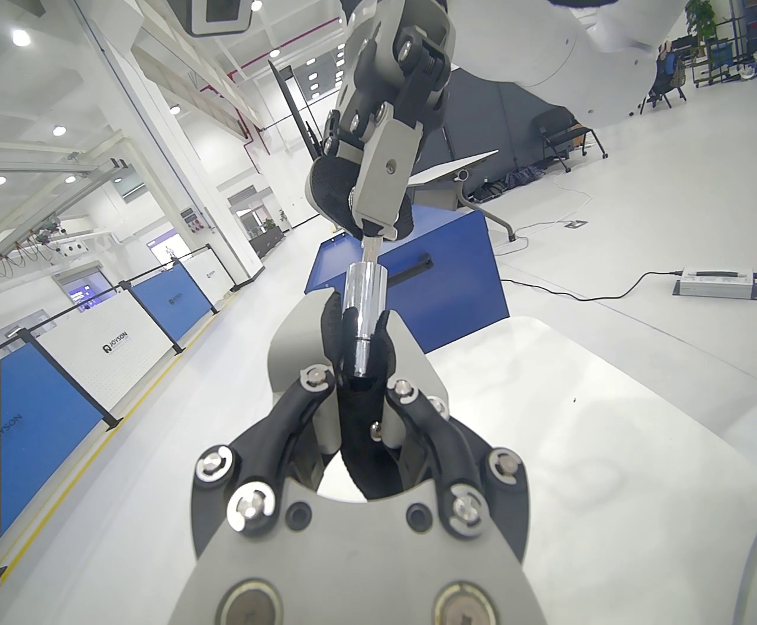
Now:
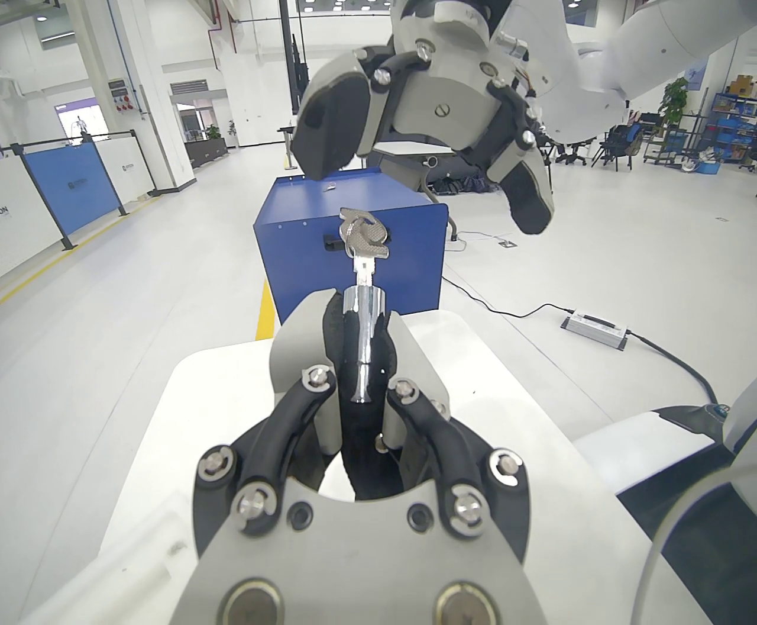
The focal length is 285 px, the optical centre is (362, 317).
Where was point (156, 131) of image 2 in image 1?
[225, 239]
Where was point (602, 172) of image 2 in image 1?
[654, 115]
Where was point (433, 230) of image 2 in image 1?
[476, 238]
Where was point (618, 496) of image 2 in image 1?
out of view
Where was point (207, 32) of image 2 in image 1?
[243, 147]
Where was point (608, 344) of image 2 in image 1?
[737, 296]
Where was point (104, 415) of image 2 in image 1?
hidden
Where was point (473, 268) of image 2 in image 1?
[543, 261]
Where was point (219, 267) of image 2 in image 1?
hidden
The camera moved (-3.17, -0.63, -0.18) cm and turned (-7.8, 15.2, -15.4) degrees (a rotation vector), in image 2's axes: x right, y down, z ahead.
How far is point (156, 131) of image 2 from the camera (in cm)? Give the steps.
Match in image 1: (225, 239)
Lens distortion: too large to triangulate
Estimated depth ≈ 439.0 cm
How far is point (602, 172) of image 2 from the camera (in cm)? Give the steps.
Match in image 1: (654, 115)
Lens distortion: too large to triangulate
Estimated depth ≈ 443.0 cm
